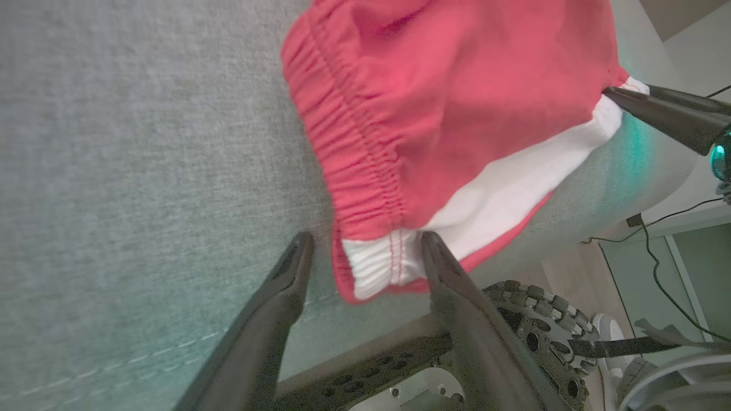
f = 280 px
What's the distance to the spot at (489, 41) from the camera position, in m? Roughly 0.117 m from the viewpoint.
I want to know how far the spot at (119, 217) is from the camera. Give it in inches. About 2.9 in.
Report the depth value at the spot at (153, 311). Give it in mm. Close to 77 mm.
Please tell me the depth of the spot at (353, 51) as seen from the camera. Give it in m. About 0.078 m.
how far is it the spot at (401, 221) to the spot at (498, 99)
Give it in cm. Somewhere around 6.7 cm.
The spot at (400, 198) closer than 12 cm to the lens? Yep.
